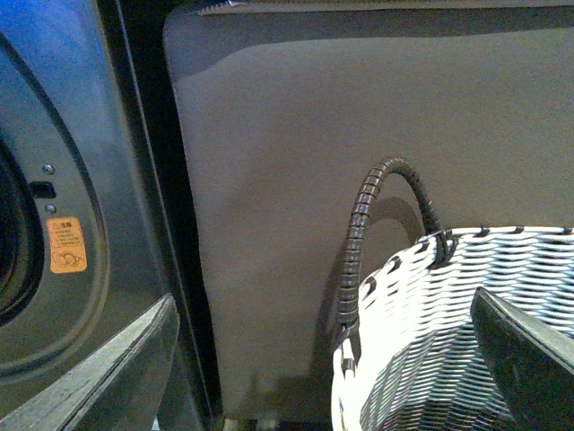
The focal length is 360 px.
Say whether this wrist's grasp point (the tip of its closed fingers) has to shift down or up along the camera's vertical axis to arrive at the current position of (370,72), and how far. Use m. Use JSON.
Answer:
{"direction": "up", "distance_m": 0.127}

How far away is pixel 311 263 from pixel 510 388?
0.26 m

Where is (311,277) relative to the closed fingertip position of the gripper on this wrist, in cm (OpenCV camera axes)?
(1.6, 3.3, 24.7)

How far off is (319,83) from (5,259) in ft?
1.11

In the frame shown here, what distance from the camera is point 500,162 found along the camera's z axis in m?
0.28

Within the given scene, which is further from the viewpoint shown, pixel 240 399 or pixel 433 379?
pixel 240 399

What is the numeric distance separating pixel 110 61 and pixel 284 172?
148 millimetres

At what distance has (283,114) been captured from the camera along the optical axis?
272mm

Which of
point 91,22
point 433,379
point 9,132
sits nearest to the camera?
point 91,22

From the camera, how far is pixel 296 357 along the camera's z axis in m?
0.40

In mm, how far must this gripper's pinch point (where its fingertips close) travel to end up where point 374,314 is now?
163

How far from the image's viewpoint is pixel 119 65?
25.0 cm

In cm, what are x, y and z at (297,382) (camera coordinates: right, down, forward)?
(1.2, 19.3, 42.3)

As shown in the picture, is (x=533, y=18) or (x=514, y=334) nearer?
(x=514, y=334)

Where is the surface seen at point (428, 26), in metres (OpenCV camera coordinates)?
(0.095, -0.130, 0.238)

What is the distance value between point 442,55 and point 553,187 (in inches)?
5.81

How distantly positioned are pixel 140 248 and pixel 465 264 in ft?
0.94

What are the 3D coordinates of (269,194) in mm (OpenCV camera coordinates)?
(-15, -22, 307)

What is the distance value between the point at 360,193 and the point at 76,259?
0.904 feet

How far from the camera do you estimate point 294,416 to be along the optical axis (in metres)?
0.46

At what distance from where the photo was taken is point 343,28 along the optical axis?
0.797 feet

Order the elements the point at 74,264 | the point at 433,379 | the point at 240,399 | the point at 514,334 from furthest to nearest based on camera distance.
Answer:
the point at 240,399
the point at 433,379
the point at 74,264
the point at 514,334

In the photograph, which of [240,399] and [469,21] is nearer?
[469,21]

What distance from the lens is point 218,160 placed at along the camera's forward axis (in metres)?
0.30

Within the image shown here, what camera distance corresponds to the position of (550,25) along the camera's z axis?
0.769ft

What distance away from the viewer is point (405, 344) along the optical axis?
0.33 meters

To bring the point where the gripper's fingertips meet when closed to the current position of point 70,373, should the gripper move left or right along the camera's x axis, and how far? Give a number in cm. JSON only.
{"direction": "left", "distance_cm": 5.2}
